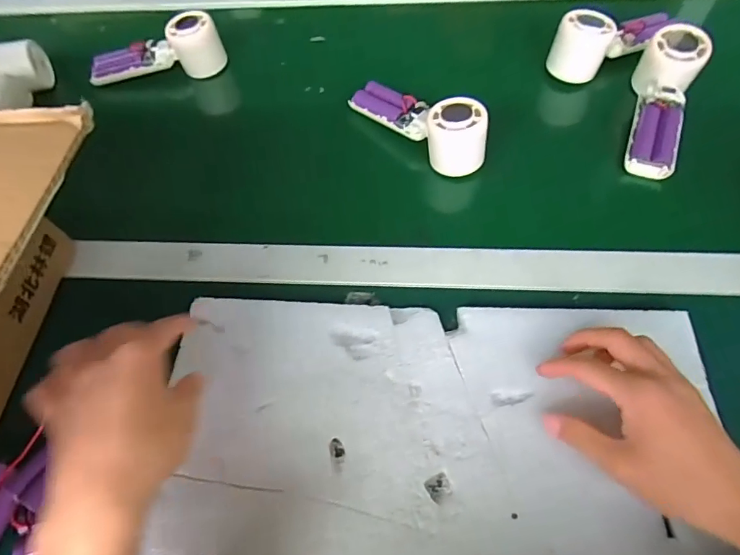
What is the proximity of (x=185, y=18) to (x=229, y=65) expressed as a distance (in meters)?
0.070

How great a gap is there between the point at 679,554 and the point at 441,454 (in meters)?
0.152

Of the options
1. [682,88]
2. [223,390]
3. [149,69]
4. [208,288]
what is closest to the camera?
[223,390]

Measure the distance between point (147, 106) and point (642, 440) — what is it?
0.634m

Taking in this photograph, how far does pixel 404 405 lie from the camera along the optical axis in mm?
351

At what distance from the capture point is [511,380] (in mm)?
357

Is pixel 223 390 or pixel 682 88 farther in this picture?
pixel 682 88

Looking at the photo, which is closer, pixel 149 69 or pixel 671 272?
pixel 671 272

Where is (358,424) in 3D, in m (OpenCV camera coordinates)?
(-0.009, 0.109, 0.347)

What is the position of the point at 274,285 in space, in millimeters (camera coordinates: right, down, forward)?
(-85, 7, 418)

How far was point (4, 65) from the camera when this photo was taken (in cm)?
53.2

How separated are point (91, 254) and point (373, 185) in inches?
11.80

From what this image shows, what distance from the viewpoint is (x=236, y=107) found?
1.968ft

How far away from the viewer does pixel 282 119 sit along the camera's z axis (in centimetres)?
58.3

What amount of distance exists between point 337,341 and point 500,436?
141 mm

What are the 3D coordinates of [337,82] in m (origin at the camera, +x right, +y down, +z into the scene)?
(-0.038, -0.231, 0.557)

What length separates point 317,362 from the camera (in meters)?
0.374

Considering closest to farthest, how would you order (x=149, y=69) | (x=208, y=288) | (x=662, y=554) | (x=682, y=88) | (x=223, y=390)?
(x=662, y=554) → (x=223, y=390) → (x=208, y=288) → (x=682, y=88) → (x=149, y=69)

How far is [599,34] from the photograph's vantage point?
49.0 centimetres

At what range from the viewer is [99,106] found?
58.9 centimetres

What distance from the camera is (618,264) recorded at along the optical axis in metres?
0.422

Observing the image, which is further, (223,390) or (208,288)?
(208,288)

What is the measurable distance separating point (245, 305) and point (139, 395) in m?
0.156
